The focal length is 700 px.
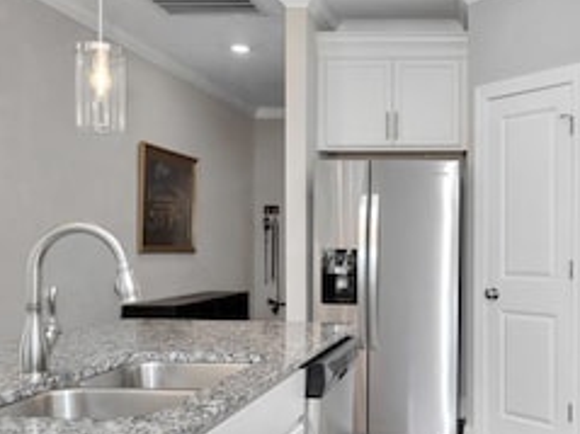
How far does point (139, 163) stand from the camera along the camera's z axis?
568 cm

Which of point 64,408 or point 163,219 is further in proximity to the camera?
point 163,219

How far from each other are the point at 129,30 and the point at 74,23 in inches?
21.8

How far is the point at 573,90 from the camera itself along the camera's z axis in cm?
328

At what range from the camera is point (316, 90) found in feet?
14.8

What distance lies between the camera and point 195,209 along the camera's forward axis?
6.61 m

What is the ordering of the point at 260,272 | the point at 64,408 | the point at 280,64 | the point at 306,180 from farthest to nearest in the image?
the point at 260,272
the point at 280,64
the point at 306,180
the point at 64,408

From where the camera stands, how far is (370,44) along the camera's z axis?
4485mm

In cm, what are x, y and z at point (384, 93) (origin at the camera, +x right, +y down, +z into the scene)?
(63, -79, 446)

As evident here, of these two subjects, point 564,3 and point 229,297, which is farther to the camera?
point 229,297

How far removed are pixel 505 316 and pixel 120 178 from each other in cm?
305

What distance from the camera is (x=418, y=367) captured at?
3.83 m

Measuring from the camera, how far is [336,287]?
4044mm

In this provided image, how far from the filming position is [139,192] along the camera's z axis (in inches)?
224

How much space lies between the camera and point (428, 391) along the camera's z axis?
380 centimetres

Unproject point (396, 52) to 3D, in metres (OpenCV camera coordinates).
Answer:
(0.70, -1.05, 4.43)

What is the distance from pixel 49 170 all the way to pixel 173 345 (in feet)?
8.91

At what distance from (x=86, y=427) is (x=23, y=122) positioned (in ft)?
11.3

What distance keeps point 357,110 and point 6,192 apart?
2012 mm

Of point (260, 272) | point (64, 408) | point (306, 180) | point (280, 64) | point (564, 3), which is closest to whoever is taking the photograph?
point (64, 408)

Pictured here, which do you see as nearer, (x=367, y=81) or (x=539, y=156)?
(x=539, y=156)

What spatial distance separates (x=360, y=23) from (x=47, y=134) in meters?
2.02

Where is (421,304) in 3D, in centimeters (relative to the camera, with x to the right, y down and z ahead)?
(74, 49, 383)
